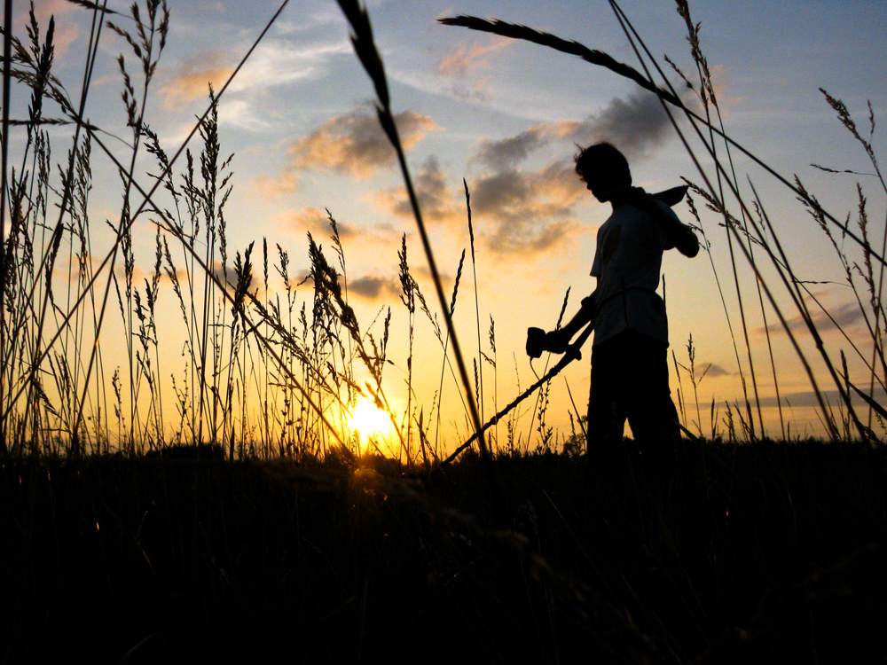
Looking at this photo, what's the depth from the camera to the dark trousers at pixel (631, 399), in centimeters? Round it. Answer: 300 cm.
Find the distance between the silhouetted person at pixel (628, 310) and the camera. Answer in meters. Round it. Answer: 3.02 m.
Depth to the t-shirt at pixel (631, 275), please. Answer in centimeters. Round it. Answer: 306 cm.
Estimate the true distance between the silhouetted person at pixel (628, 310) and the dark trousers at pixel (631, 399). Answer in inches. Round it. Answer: 14 in.
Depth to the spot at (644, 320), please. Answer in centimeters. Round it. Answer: 298 cm.
